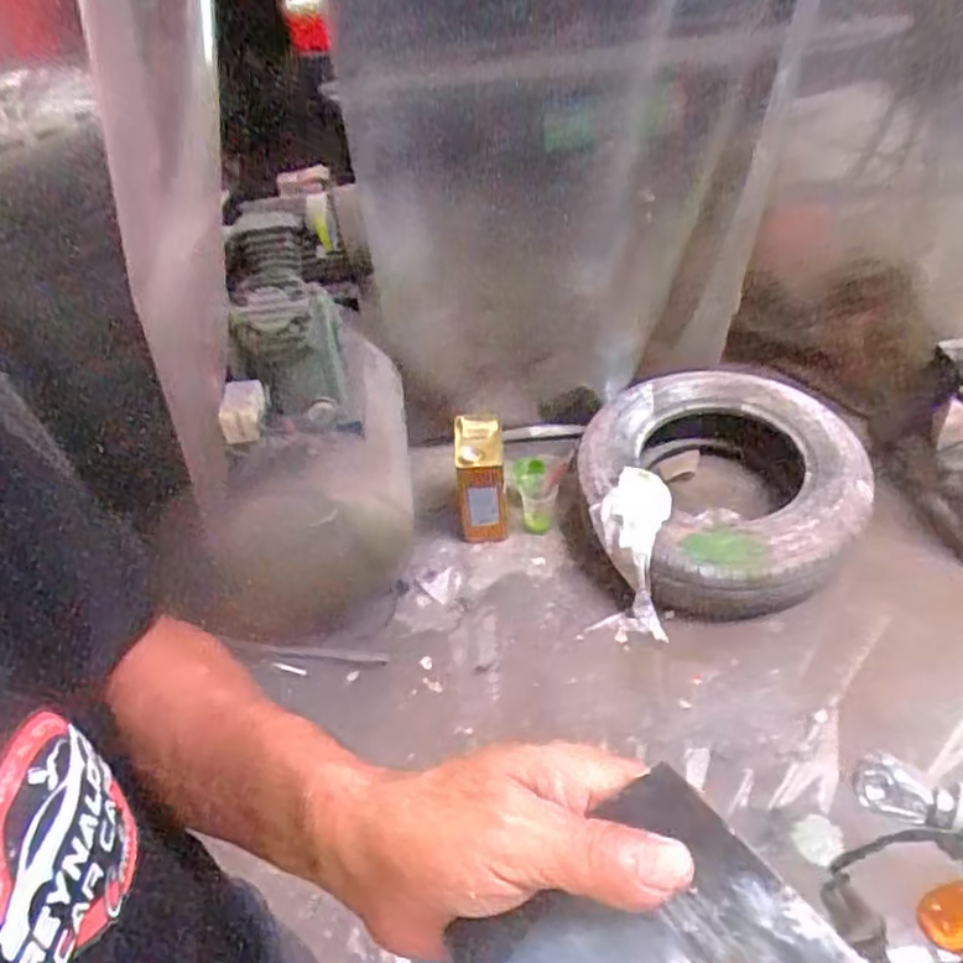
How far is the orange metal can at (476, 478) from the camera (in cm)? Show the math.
Opposite edges: (476, 416), (483, 543)
True span ≈ 28.2 cm
Span in pixels = sqrt((483 - 476)^2 + (543 - 416)^2) = 127 px
Focal length ≈ 770 px
Depth = focal length * true span / span in pixels = 770 * 28.2 / 127 = 171.0 cm
